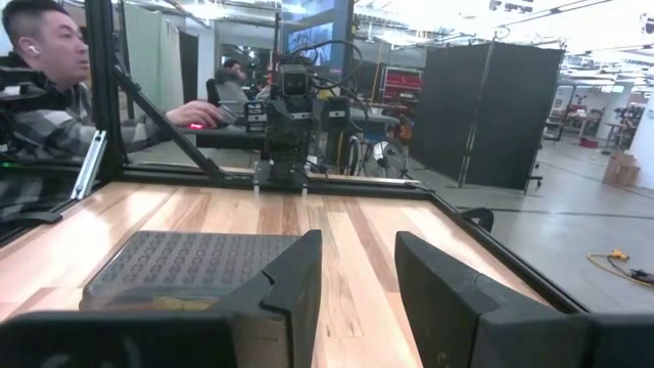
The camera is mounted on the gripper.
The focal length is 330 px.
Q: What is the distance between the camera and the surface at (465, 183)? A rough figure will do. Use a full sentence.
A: From where the picture was taken, the surface at (465, 183) is about 3.90 meters away.
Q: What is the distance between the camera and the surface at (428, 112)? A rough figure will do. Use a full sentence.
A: From where the picture was taken, the surface at (428, 112) is about 4.34 meters away.
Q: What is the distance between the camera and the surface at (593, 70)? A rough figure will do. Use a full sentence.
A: From where the picture was taken, the surface at (593, 70) is about 4.53 meters away.
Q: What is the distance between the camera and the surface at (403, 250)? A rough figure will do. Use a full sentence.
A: From where the picture was taken, the surface at (403, 250) is about 0.10 meters away.
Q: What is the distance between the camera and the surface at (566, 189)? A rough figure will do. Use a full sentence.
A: From where the picture was taken, the surface at (566, 189) is about 4.28 meters away.
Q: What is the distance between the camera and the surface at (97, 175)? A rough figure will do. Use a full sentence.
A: From where the picture was taken, the surface at (97, 175) is about 0.68 meters away.
